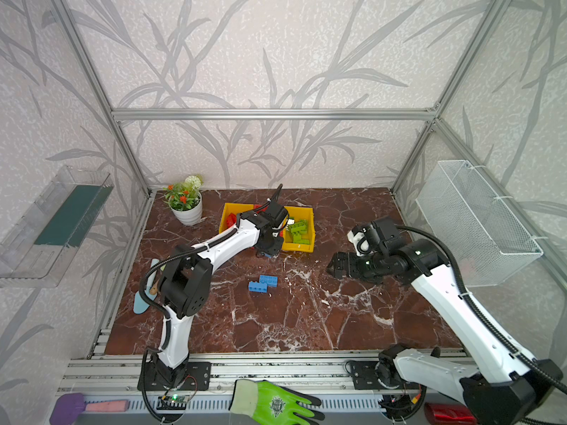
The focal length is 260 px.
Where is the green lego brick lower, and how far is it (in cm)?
(298, 228), 104.1 cm
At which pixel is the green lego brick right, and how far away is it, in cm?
(297, 239), 102.4 cm
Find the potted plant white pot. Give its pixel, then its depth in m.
(192, 216), 1.049 m
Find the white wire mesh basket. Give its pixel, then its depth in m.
(483, 238), 0.645 m
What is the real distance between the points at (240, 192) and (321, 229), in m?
0.409
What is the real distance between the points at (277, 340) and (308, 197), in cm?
63.8
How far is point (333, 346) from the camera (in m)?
0.805
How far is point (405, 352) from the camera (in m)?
0.653
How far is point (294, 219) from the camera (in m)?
1.081
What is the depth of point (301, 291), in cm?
91.9
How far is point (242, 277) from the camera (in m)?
0.952
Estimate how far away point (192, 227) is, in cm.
109.7
